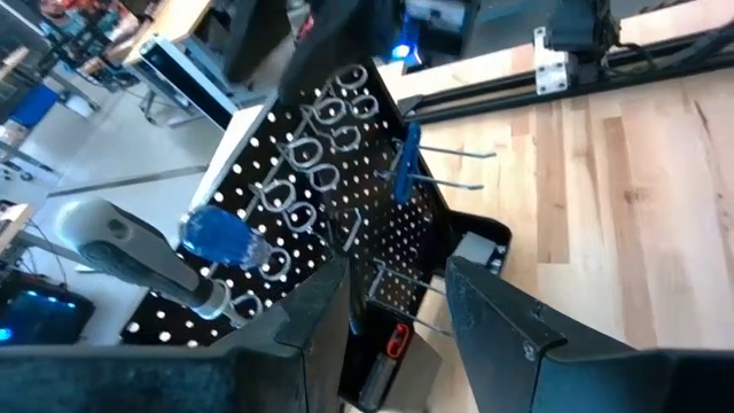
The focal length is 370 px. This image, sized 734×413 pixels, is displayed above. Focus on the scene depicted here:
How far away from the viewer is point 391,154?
41.9cm

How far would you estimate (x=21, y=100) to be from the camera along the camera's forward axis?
14.935 ft

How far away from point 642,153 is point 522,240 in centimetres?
22.4

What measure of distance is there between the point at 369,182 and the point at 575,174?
385 millimetres

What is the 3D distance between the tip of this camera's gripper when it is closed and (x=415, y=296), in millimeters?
448

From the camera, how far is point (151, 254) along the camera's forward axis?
7.28 inches

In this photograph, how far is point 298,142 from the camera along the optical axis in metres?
0.313

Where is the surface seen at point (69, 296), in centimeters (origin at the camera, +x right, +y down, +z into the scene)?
(-215.8, 62.5, 263.8)

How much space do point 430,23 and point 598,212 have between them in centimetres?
46.9

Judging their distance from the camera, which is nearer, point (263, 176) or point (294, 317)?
point (294, 317)

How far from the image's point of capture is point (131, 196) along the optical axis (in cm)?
346.2

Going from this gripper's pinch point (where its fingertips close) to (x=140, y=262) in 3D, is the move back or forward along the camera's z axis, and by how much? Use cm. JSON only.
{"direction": "forward", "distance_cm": 6.9}

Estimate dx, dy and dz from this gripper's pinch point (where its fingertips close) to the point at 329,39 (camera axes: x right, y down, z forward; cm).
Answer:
(-3.0, -10.3, 7.3)

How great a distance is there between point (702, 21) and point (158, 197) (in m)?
3.515

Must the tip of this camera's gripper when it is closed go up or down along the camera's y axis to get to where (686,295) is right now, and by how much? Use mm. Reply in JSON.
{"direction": "down", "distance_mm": 85}

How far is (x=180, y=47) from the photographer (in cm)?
253.1

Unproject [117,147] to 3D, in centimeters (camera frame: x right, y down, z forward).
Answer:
(-296.5, -73.2, 432.7)

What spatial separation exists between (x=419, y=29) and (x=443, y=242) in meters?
0.394

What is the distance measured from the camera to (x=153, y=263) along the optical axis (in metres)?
0.186

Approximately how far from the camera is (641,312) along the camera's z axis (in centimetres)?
45.9

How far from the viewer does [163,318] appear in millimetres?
241

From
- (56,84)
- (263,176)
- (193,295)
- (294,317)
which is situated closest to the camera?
(294,317)

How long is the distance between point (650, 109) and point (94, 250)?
0.740 meters

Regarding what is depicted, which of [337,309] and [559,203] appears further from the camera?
[559,203]

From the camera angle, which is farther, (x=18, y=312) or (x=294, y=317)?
(x=18, y=312)

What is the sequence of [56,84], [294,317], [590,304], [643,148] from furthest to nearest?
[56,84]
[643,148]
[590,304]
[294,317]

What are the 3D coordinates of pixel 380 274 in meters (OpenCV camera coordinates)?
(0.013, 0.078, 0.446)
